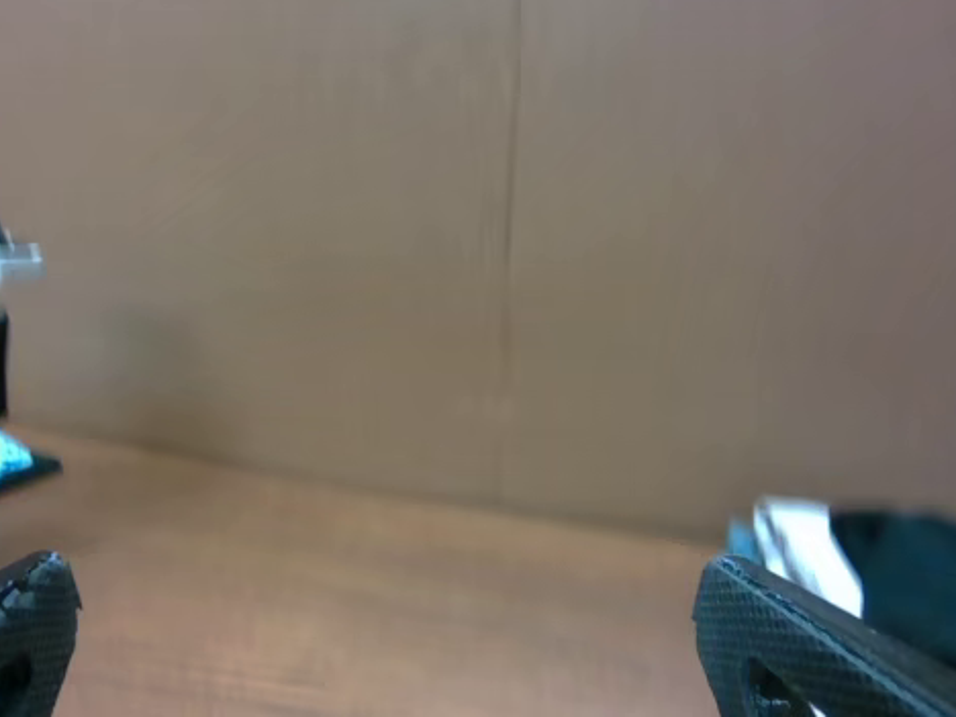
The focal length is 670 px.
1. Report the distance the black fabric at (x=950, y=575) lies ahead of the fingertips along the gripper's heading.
21.1cm.
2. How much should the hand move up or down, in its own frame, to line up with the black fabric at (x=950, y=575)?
Down: 19.7cm.
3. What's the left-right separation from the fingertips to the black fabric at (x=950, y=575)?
Right: 31.5cm.
